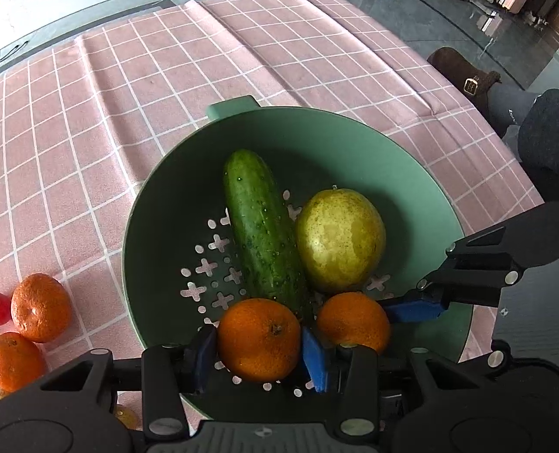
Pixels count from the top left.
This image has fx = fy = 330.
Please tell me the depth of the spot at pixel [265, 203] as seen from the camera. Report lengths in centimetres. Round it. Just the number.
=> 19
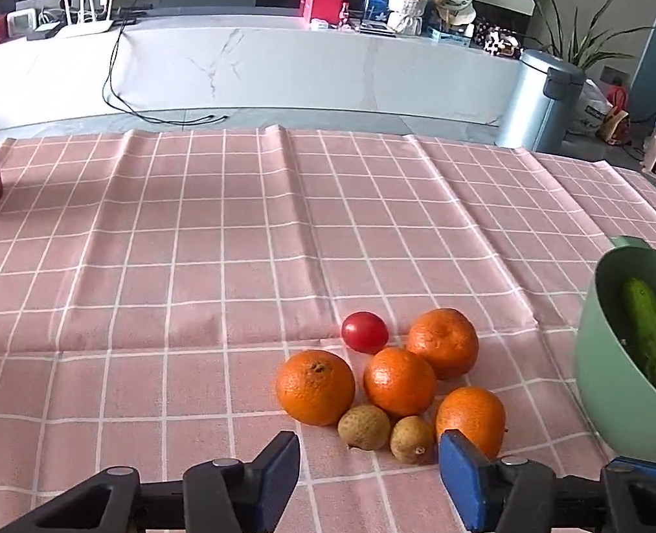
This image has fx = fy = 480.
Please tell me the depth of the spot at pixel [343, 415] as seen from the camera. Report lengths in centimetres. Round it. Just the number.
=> 25
